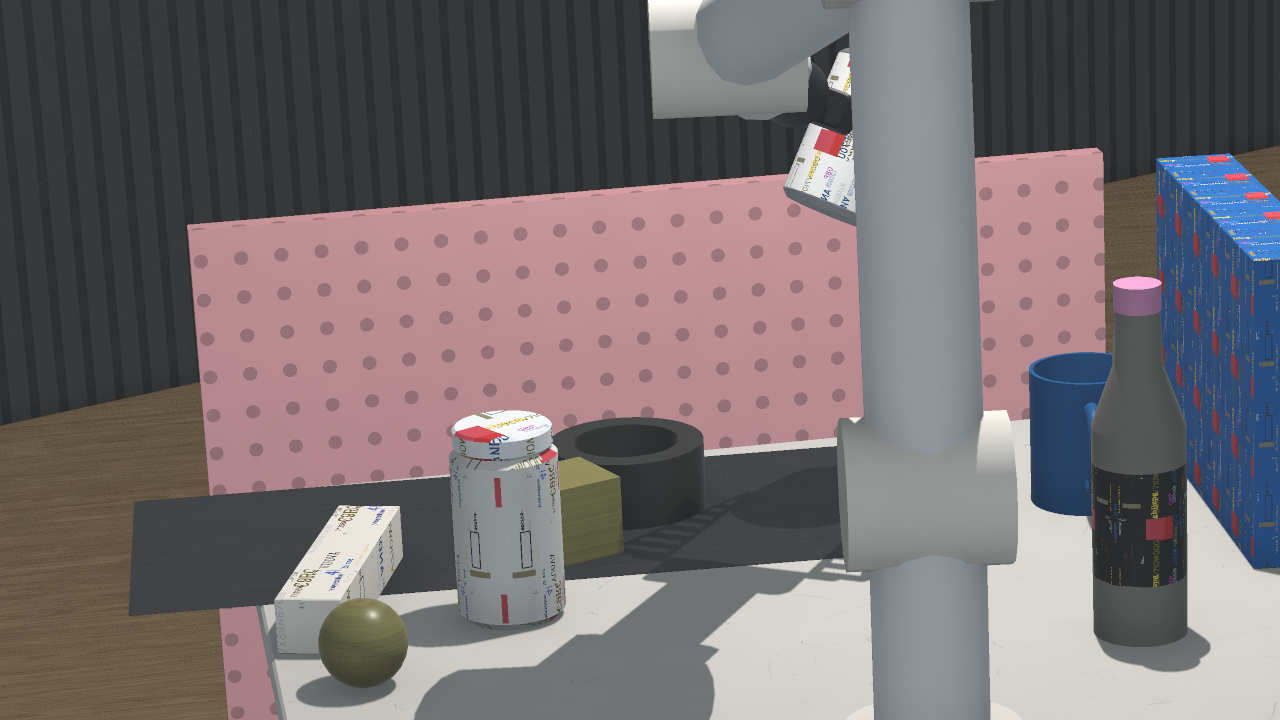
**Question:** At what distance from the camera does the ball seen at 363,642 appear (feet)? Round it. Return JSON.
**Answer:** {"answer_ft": 8}

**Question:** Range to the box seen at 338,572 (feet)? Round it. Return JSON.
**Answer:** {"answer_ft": 8}

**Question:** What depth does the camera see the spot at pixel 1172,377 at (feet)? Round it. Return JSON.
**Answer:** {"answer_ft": 9}

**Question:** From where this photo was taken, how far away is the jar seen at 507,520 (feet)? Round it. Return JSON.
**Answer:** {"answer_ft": 8}

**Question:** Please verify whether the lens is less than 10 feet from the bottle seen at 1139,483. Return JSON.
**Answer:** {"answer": true}

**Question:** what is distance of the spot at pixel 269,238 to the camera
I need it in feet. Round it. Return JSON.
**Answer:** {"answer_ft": 10}

